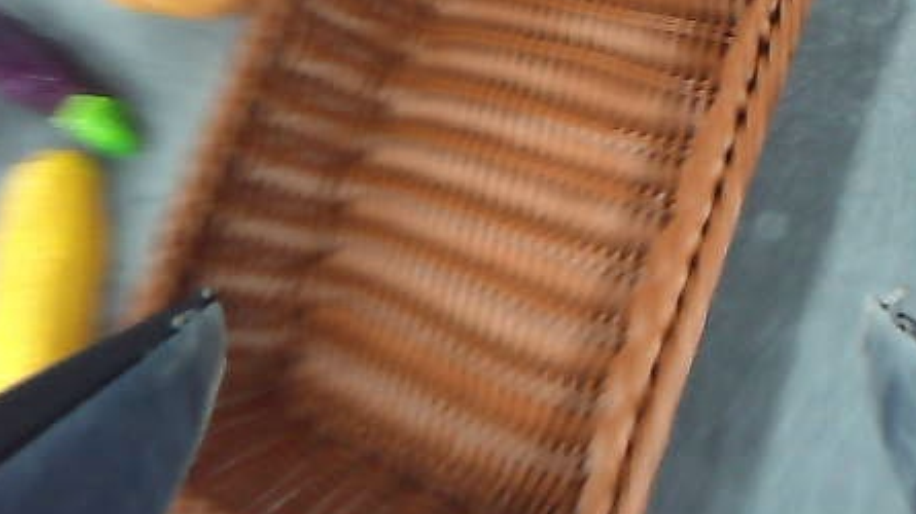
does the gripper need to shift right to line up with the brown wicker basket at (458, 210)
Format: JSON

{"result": false}

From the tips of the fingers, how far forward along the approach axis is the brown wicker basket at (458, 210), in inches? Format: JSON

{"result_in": 7.9}

